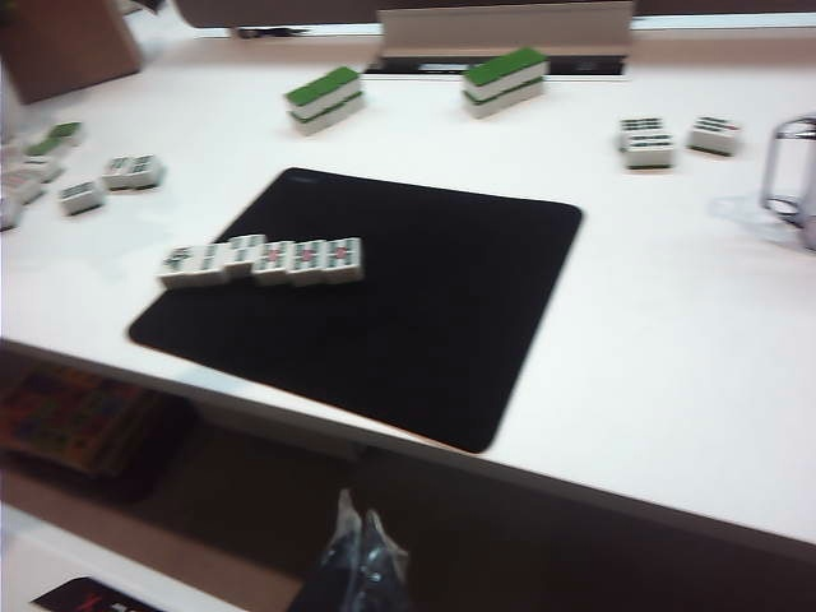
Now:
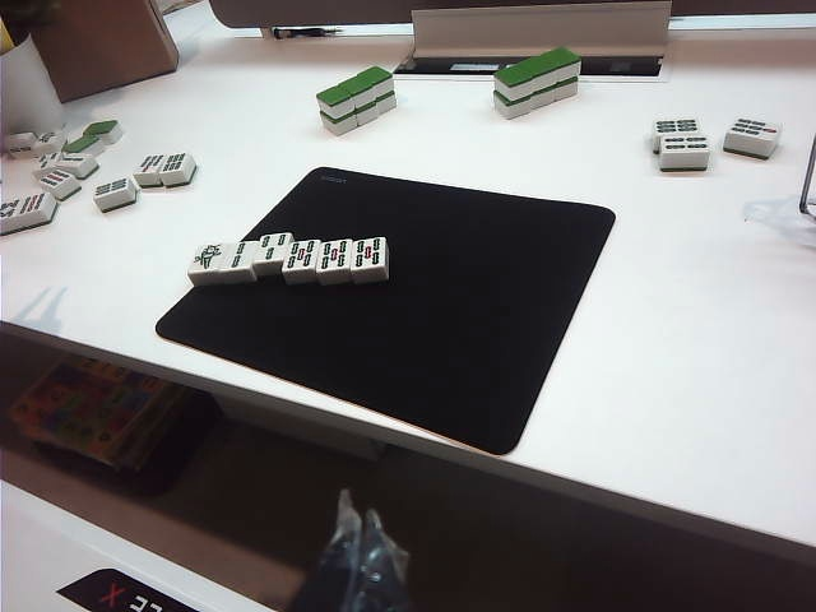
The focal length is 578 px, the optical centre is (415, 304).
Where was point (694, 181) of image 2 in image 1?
[660, 178]
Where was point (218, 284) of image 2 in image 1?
[188, 287]
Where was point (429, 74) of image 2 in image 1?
[397, 74]
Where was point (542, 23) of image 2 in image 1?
[509, 23]
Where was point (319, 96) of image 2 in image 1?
[287, 96]
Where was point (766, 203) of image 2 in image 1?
[731, 199]
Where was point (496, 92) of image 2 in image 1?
[464, 92]
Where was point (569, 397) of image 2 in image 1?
[541, 392]
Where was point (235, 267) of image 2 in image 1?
[205, 269]
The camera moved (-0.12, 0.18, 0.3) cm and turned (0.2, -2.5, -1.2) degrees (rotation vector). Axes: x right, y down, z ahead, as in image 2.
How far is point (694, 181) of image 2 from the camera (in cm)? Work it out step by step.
In image 1: (660, 178)
Lens distortion: small
Without the rotation = (660, 178) rotated by (-0.2, 2.5, 1.2) degrees = (693, 183)
Disparity in y = 183 - 181 = 2 px, too small to triangulate
Depth by eye ≈ 57.3 cm
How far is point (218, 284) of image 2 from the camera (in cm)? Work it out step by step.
In image 1: (188, 287)
Lens distortion: small
Without the rotation = (188, 287) rotated by (-0.2, 2.5, 1.2) degrees = (217, 285)
Disparity in x = 217 - 218 = -1 px, too small to triangulate
Depth by eye ≈ 58.2 cm
